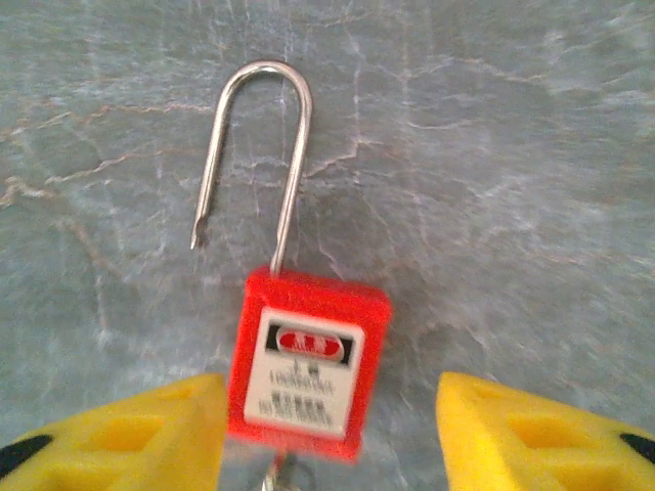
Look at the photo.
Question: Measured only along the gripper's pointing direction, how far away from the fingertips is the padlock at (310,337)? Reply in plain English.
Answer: Moving straight along its axis, the tool tip reaches the level of the padlock at (310,337) after 15 millimeters.

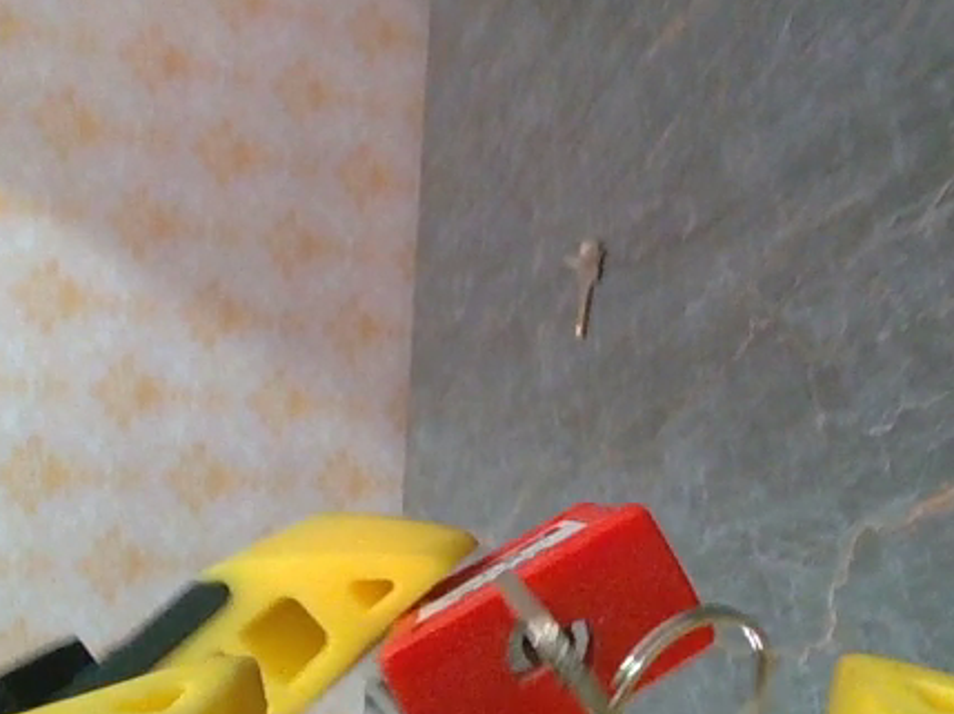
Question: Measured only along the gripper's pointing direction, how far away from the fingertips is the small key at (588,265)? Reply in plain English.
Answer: Moving straight along its axis, the tool tip reaches the level of the small key at (588,265) after 378 millimeters.

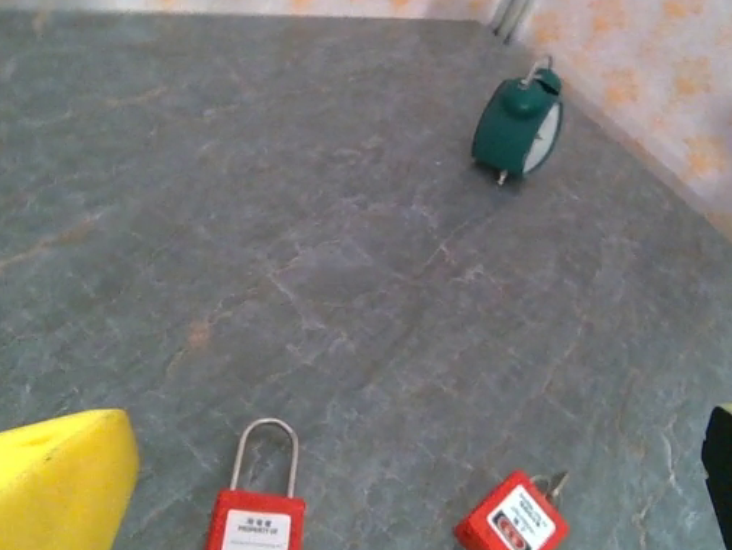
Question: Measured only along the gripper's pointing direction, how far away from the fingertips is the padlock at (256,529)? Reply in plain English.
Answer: Moving straight along its axis, the tool tip reaches the level of the padlock at (256,529) after 91 millimeters.

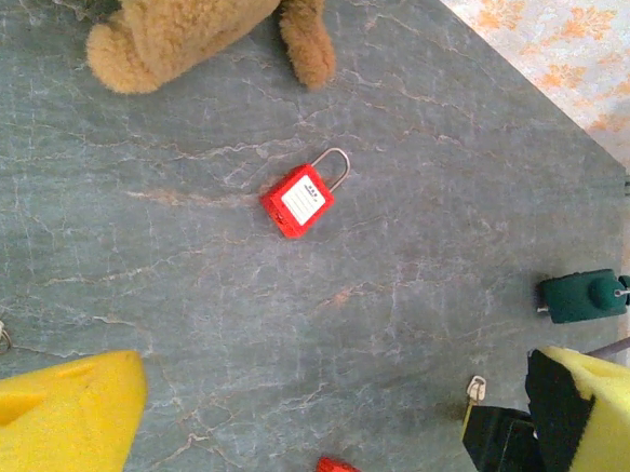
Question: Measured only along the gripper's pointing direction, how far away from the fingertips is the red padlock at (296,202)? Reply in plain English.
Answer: Moving straight along its axis, the tool tip reaches the level of the red padlock at (296,202) after 221 millimeters.

